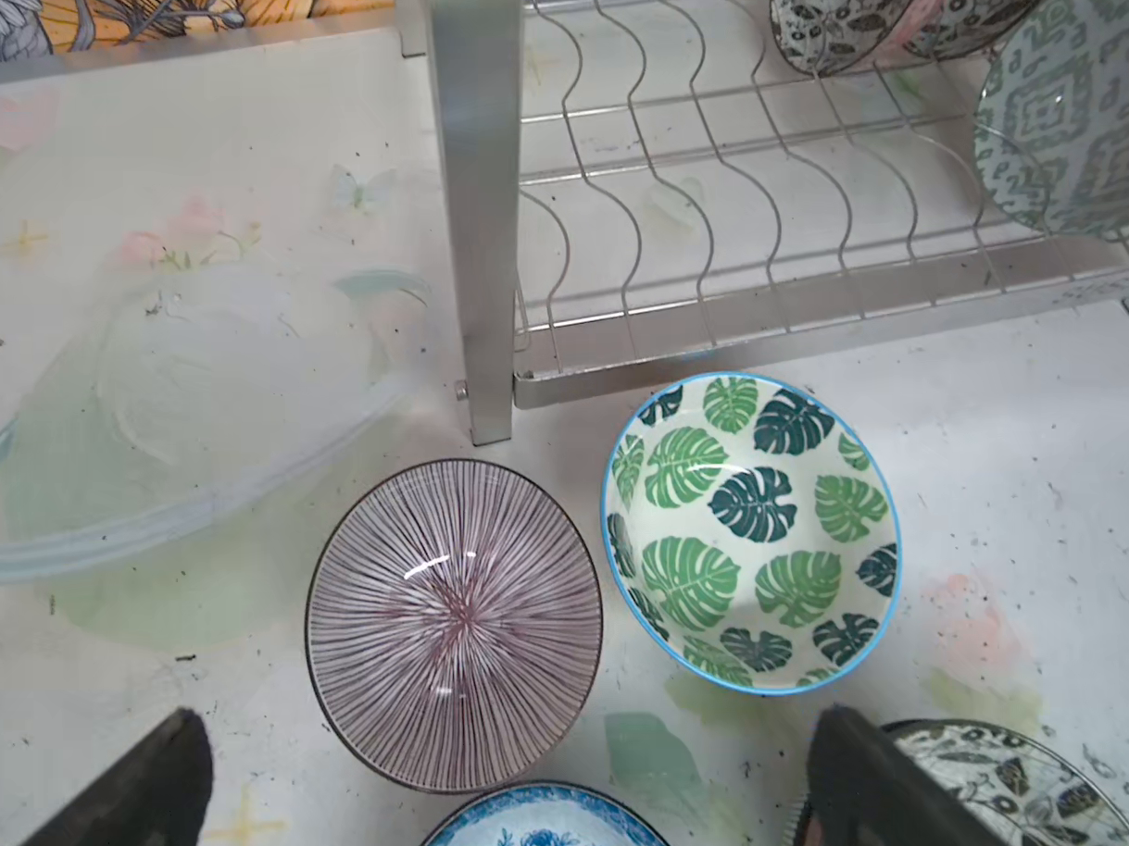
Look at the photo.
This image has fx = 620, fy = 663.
Let me know whether the striped bowl exceeds 2 inches in width. -> Yep
How far is the striped bowl from where the picture was taken (inches)? Number only. -> 11.0
